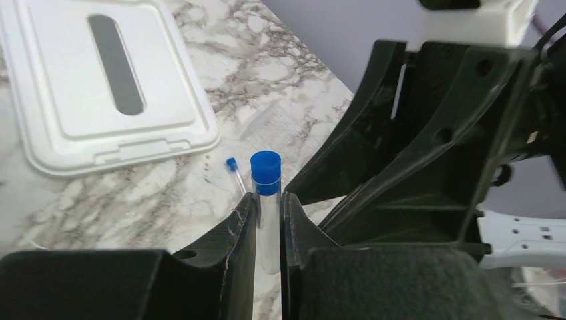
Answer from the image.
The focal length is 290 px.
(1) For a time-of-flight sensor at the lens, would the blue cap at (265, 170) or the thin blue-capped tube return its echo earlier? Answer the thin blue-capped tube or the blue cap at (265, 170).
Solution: the blue cap
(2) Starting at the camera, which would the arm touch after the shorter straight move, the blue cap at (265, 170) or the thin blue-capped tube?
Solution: the blue cap
